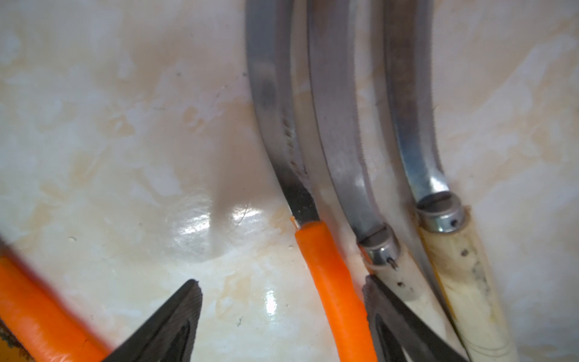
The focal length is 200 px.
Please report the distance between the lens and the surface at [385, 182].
9.5 centimetres

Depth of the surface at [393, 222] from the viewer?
10.3 centimetres

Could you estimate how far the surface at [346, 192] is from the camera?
8.8 centimetres

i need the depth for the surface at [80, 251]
10.4 centimetres

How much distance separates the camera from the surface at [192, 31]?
7.4 centimetres

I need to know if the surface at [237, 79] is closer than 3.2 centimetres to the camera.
No

